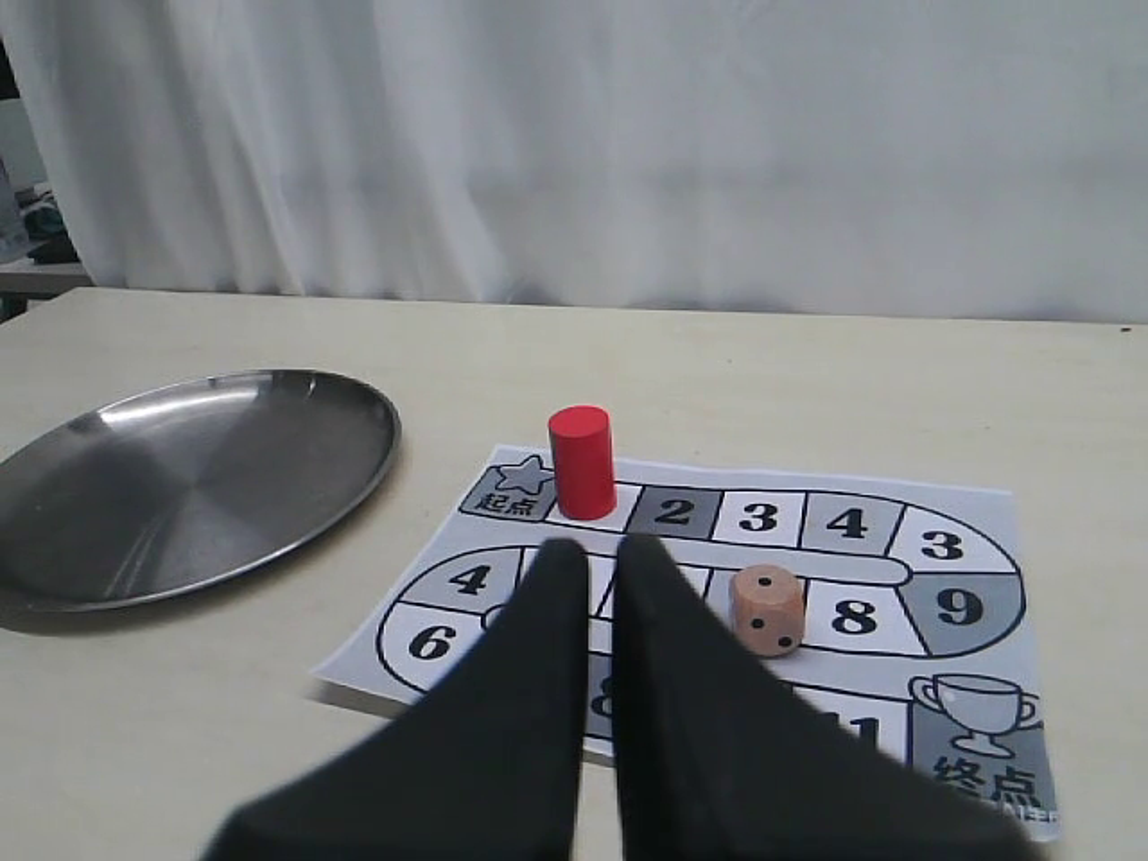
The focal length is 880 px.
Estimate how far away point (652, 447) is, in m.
0.551
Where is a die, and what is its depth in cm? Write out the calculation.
Position in the image: (770, 608)
Opposite edges: (729, 611), (804, 611)
Apparent size = 804 - 729 = 75 px
Physical size ~ 3.3 cm
Depth = focal length * physical size / apparent size = 880 * 3.3 / 75 = 38.7 cm
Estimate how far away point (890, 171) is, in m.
0.654
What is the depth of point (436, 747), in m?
0.066
